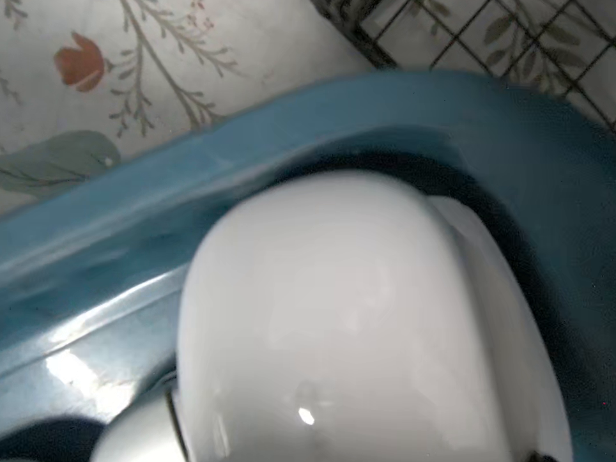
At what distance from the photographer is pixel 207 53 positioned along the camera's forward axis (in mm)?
112

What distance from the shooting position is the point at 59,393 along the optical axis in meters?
0.12

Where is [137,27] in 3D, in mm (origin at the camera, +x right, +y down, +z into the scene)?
(-39, -45, 112)

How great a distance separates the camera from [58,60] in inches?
4.47

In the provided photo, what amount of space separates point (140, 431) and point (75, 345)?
0.03m

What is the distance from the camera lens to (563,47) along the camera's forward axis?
107 millimetres

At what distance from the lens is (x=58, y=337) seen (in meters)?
0.12

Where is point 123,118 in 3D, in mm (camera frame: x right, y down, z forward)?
(-44, -26, 115)

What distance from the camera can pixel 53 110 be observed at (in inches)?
4.53

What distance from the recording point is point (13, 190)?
11.8 centimetres

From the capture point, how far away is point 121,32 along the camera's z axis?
112 millimetres

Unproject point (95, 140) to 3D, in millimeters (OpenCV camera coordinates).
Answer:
(-50, -20, 116)

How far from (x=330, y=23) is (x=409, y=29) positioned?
0.02 metres

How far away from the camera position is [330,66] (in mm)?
112

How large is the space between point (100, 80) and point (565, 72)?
119 millimetres
